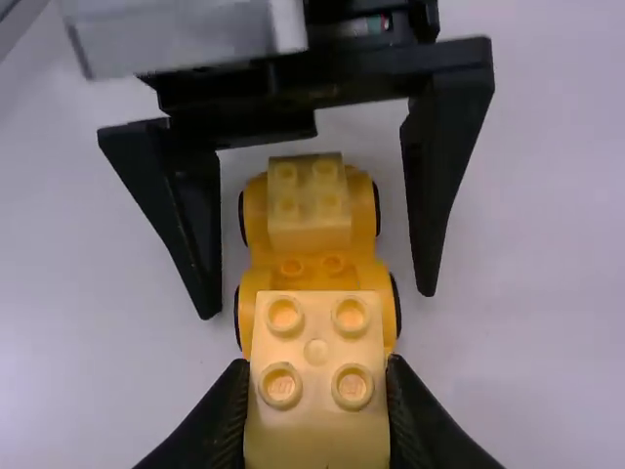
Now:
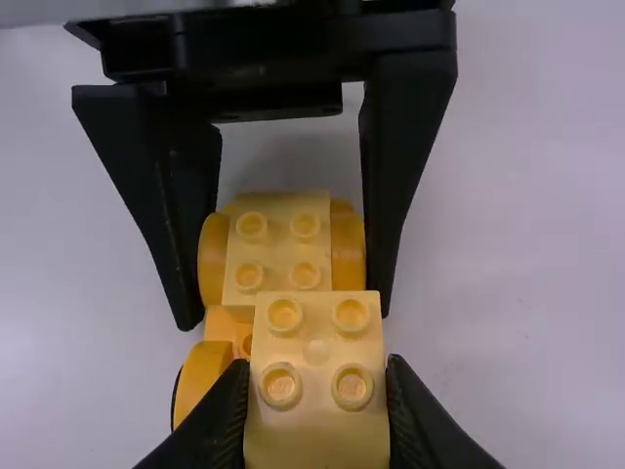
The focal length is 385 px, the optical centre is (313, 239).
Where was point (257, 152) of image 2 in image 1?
[262, 167]
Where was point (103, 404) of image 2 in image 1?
[125, 376]
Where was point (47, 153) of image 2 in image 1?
[80, 170]
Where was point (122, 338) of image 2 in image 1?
[142, 322]
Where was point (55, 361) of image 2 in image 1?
[84, 341]
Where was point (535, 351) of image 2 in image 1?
[503, 330]
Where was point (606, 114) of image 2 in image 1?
[566, 133]
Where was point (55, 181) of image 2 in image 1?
[86, 192]
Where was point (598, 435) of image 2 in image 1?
[557, 399]
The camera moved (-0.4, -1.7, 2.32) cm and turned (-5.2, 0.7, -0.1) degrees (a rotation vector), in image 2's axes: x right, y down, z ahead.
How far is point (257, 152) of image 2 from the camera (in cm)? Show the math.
Match in image 1: (262, 167)
Lens distortion: small
Corrected for the turn = (262, 167) rotated by (5.2, -0.7, 0.1) degrees = (256, 130)
Disparity in y = 130 - 152 = -22 px
Pixels from centre = 130 - 239 = -109 px
Depth = (focal length · move down - pixels from centre · move ahead) / disparity = (385 · (-1.7) - (-109) · 2.32) / (-22) = (-654.5 - (-252.88)) / (-22) = -401.62 / (-22) = 18.3 cm
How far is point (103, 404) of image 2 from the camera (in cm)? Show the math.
Match in image 1: (125, 376)
Lens distortion: small
Corrected for the turn = (125, 376) rotated by (5.2, -0.7, 0.1) degrees = (124, 338)
Disparity in y = 338 - 404 = -66 px
Pixels from centre = 338 - 239 = 99 px
Depth = (focal length · move down - pixels from centre · move ahead) / disparity = (385 · (-1.7) - 99 · 2.32) / (-66) = (-654.5 - 229.68) / (-66) = -884.18 / (-66) = 13.4 cm
